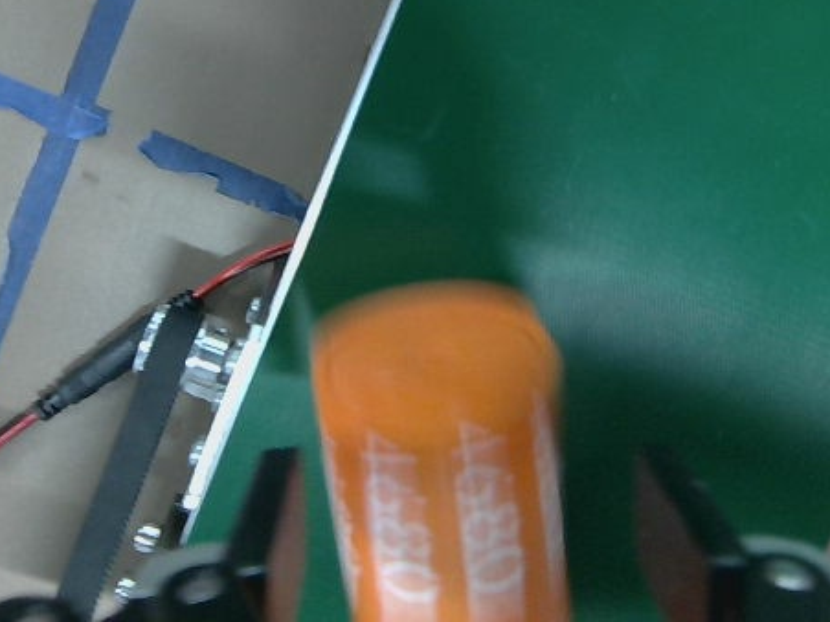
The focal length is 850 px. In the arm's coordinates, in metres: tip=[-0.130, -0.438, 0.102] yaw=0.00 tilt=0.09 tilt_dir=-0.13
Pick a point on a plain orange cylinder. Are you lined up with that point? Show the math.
Plain orange cylinder: pixel (436, 375)
Spot straight below the gripper: (463, 489)
Gap right in the picture ≈ -0.003 m
Gap up in the picture ≈ 0.017 m
Picture right, in the arm's axes = (cos(yaw), sin(yaw)) = (cos(0.00), sin(0.00)) = (1.000, 0.000)
Picture up, in the arm's axes = (-sin(yaw), cos(yaw)) = (0.000, 1.000)
Move = gap right × picture right + gap up × picture up = -0.003 × (1.000, 0.000) + 0.017 × (0.000, 1.000) = (-0.003, 0.017) m
Target = tip + move = (-0.130, -0.438) + (-0.003, 0.017) = (-0.133, -0.421) m
Length of the move = √((-0.003)² + 0.017²) = 0.017 m
Lined up (within 0.02 m)? 0.017 < 0.02, so yes
